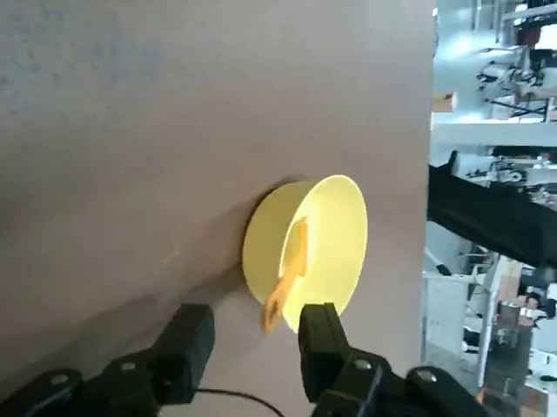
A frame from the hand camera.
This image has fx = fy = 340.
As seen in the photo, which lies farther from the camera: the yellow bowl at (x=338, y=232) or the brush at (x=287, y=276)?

The yellow bowl

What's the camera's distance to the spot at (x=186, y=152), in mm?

190 millimetres

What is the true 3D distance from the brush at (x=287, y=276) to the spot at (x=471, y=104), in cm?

438.3 centimetres

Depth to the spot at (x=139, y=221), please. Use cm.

17.3 centimetres

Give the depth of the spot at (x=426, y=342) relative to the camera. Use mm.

2576 millimetres

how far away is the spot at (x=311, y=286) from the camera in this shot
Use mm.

288 millimetres

